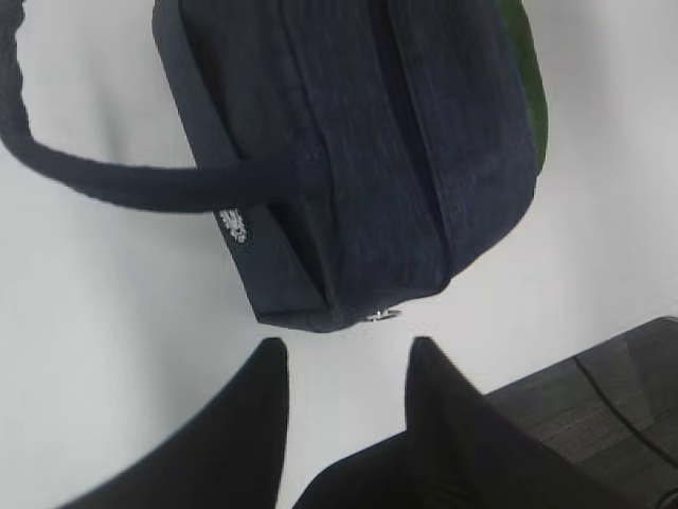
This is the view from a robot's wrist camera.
What's the depth to the lunch bag @ (350, 148)? (Unit: millimetres) No need to be exact. 191
What distance separates the surface at (664, 400) from the lunch bag @ (350, 148)? (Unit: millimetres) No need to be exact. 1468
Pick the farther one: the surface at (262, 483) or the surface at (434, 127). surface at (434, 127)
Give the 3D distance separating the surface at (434, 127) and the surface at (564, 374). (Unit: millimetres) No need to be exact. 1198
The surface at (243, 175) vs the surface at (664, 400): is the first one nearer the camera? yes
I'm wondering how far the surface at (124, 370) is from the surface at (243, 175). (Unit: millimetres) No need to be exact. 206
